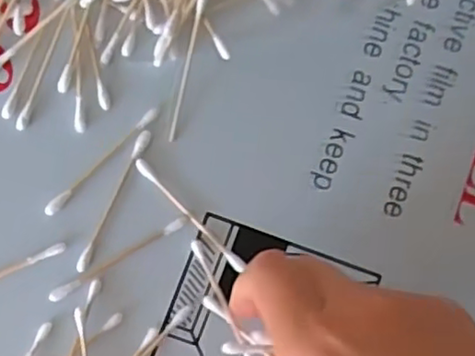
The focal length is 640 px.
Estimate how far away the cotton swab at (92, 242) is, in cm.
29.8
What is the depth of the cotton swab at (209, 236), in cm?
30.4
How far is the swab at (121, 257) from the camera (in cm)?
29.7
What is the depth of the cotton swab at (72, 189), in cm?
29.9
